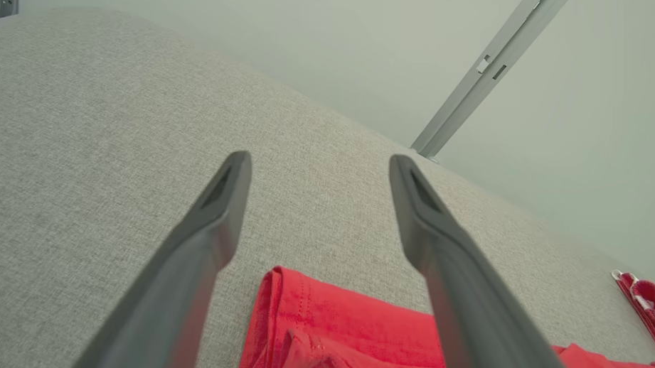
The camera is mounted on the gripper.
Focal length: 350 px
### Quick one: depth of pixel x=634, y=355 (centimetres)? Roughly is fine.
37 centimetres

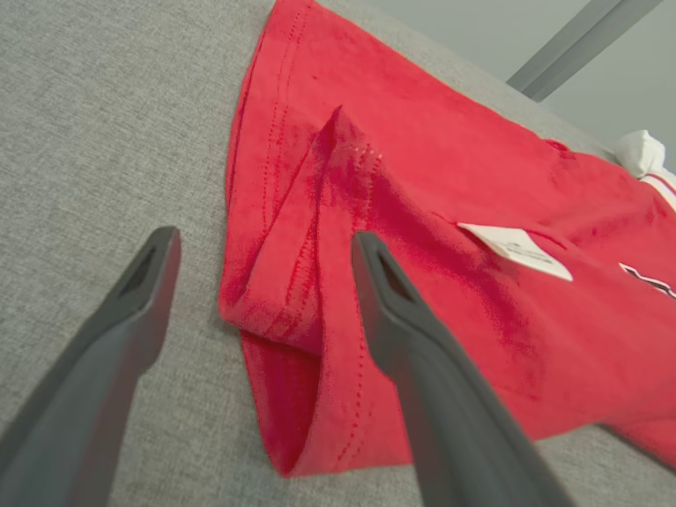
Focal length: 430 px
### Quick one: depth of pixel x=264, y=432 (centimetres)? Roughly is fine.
12 centimetres

